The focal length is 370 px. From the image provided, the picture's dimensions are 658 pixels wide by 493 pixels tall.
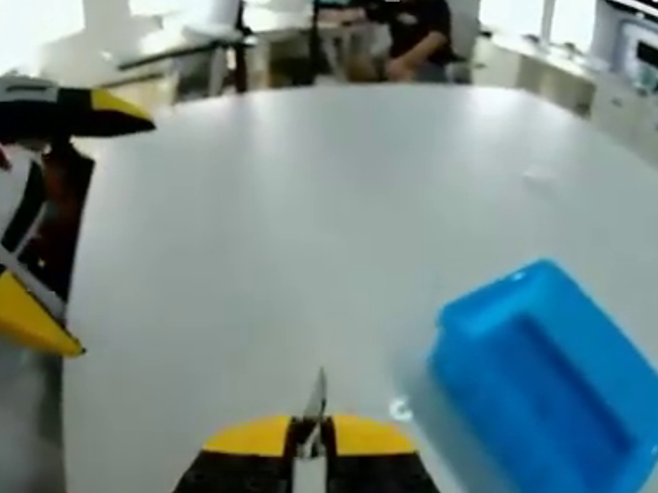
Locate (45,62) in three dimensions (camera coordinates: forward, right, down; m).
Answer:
(2.436, -2.762, -1.801)

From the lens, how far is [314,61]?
1711 mm

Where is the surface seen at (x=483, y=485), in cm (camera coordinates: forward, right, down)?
(16.8, 9.3, 14.1)

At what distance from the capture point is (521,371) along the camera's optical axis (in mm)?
227

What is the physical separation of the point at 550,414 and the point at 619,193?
0.491m

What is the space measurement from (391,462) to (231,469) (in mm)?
37

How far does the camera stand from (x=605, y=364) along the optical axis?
0.195m

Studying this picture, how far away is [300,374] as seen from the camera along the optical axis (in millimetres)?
225

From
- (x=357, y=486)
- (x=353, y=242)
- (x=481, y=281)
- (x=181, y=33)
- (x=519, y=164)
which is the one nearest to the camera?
(x=357, y=486)

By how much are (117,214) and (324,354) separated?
0.266 meters

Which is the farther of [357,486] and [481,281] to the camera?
[481,281]

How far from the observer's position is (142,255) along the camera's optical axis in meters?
0.297

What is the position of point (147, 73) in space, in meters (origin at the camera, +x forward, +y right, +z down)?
(3.003, -1.787, -1.720)

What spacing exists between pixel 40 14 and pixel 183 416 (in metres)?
3.945

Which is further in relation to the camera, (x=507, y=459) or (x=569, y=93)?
(x=569, y=93)

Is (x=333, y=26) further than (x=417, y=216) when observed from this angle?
Yes

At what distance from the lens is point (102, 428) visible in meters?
0.174

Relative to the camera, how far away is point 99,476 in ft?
0.490

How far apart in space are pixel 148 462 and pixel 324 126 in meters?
0.501

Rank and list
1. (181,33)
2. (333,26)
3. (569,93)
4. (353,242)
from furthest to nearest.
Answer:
(569,93)
(333,26)
(181,33)
(353,242)

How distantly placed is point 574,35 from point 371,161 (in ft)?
18.257

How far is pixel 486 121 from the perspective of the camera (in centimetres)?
65.3

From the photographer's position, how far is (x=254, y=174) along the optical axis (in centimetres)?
41.8
